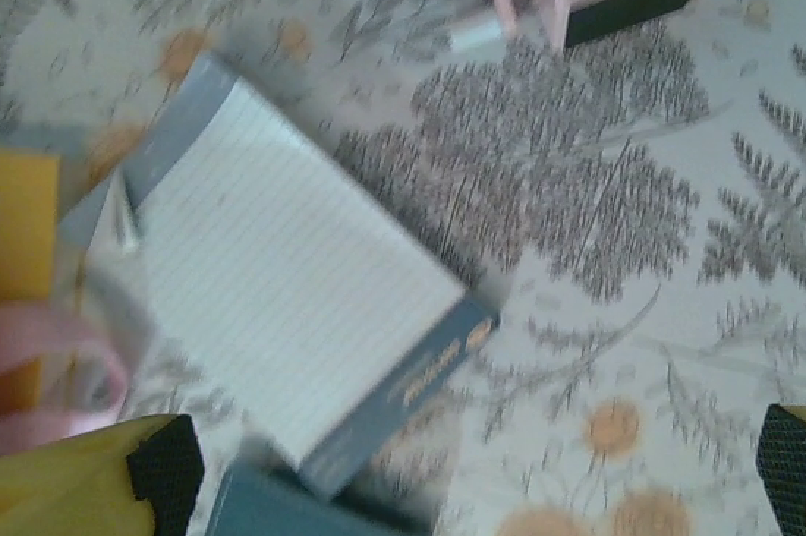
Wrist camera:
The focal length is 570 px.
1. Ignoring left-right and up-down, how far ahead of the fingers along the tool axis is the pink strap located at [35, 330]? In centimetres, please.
11.2 cm
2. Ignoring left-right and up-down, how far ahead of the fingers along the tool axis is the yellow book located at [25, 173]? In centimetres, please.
13.6 cm
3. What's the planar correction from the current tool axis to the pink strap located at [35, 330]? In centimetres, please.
16.9 cm to the left, then 5.9 cm down
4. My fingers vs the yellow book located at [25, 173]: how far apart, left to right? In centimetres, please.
17.1 cm to the left
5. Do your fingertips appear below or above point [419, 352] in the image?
below
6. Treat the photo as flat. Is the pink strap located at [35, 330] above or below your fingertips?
above
